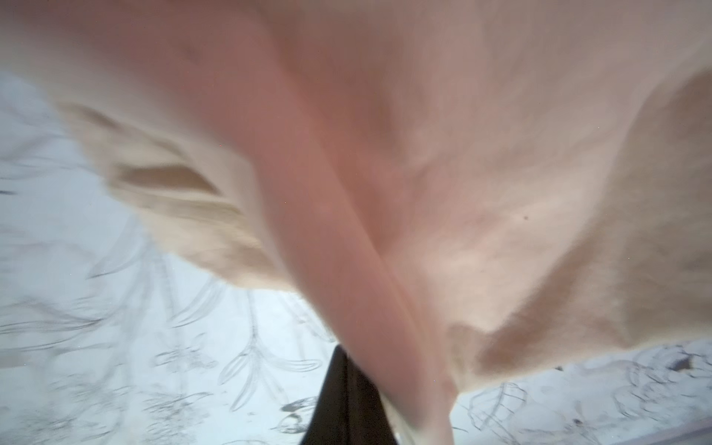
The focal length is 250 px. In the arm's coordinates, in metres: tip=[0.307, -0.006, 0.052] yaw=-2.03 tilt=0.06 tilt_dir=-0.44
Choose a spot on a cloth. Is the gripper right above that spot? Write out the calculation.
Cloth: at (515, 160)
Spot straight below the gripper: (352, 295)
Offset right in the picture ~ 0.061 m
Offset up in the picture ~ 0.066 m
Picture right, in the arm's axes = (cos(yaw), sin(yaw)) = (cos(-2.03), sin(-2.03)) = (-0.443, -0.896)
Picture up, in the arm's axes = (-sin(yaw), cos(yaw)) = (0.896, -0.443)
Move = offset right * picture right + offset up * picture up = 0.061 * (-0.443, -0.896) + 0.066 * (0.896, -0.443) = (0.032, -0.084) m
Goal = tip + move = (0.307, -0.006) + (0.032, -0.084) = (0.339, -0.090) m
Distance to move = sqrt(0.032**2 + (-0.084)**2) = 0.090 m
Lined up (within 0.02 m)? 0.090 >= 0.02, so no
